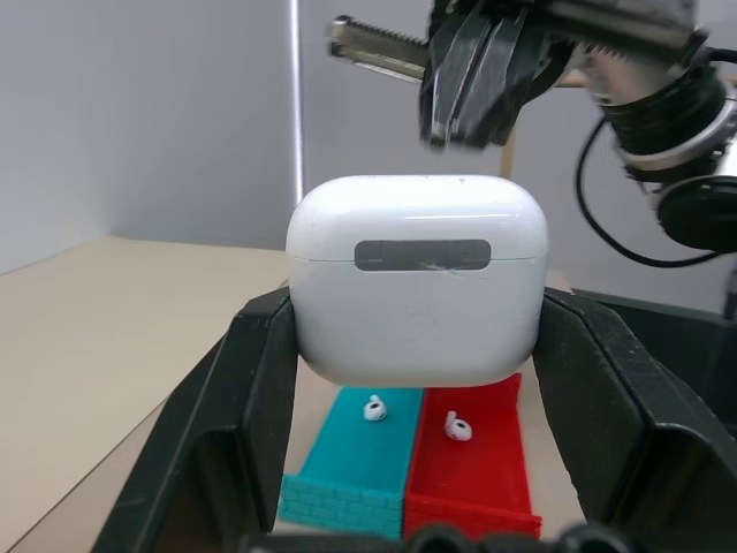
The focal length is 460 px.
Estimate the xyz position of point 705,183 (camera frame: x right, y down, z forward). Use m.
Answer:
(0.208, -0.058, 0.276)

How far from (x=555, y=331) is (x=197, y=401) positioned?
0.065 meters

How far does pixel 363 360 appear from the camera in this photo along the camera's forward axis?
8.9 centimetres

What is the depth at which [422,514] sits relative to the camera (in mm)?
243

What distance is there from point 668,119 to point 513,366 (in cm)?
24.9

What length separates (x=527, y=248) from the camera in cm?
8.2

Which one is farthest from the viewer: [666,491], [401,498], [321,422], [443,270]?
[321,422]

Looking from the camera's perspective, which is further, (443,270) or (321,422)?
(321,422)

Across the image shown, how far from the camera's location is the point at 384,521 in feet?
0.810

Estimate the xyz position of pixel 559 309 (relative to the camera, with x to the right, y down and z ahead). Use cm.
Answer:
(3.6, 0.6, 8.6)

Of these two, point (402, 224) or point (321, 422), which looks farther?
point (321, 422)

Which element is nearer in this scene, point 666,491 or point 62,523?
point 666,491

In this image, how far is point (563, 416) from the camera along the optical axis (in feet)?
0.261

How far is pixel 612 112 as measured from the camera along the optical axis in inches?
10.72

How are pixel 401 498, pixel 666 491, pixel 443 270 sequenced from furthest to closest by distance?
pixel 401 498
pixel 443 270
pixel 666 491

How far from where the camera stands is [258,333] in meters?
0.077

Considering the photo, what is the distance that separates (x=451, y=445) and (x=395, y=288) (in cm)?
26.9

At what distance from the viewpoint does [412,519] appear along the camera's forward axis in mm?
244

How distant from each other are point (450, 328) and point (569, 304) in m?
0.023

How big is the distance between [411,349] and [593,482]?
0.037 metres

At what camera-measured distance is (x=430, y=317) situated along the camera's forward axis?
0.085m

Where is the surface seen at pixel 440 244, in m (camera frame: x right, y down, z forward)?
(0.013, -0.006, 0.081)

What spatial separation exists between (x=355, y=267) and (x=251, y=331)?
2.1 centimetres
